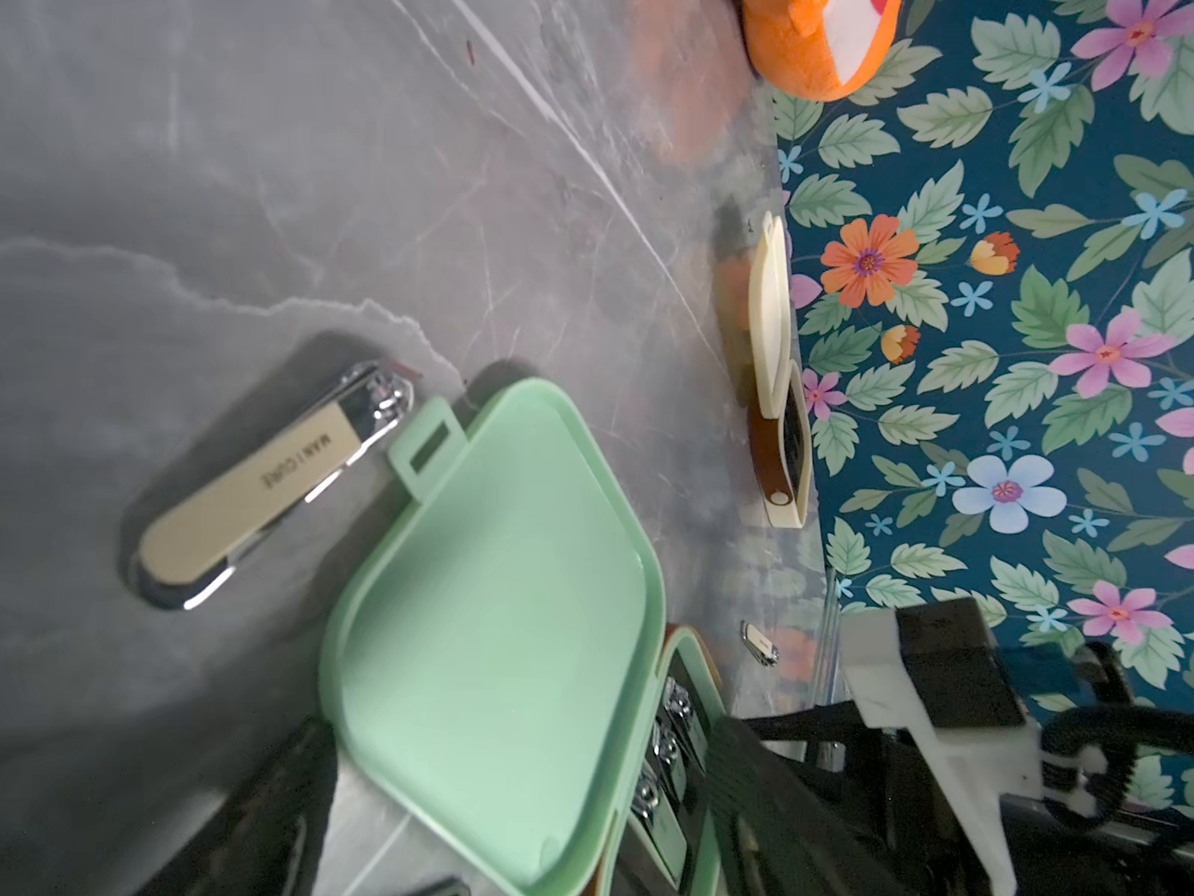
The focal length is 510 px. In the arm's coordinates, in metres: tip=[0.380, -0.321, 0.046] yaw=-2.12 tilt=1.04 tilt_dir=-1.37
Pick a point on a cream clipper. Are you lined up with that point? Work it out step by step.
Cream clipper: at (277, 479)
Where the gripper would land if lowered vertically: (427, 712)
Error right in the image ≈ -0.038 m
Error up in the image ≈ 0.046 m
Image right, in the arm's axes = (cos(yaw), sin(yaw)) = (cos(-2.12), sin(-2.12)) = (-0.522, -0.853)
Image up, in the arm's axes = (-sin(yaw), cos(yaw)) = (0.853, -0.522)
Move = error right × image right + error up × image up = -0.038 × (-0.522, -0.853) + 0.046 × (0.853, -0.522) = (0.059, 0.008) m
Goal = tip + move = (0.380, -0.321) + (0.059, 0.008) = (0.439, -0.313) m
Length of the move = √(0.059² + 0.008²) = 0.060 m
Lined up (within 0.02 m)? 0.060 ≥ 0.02, so no
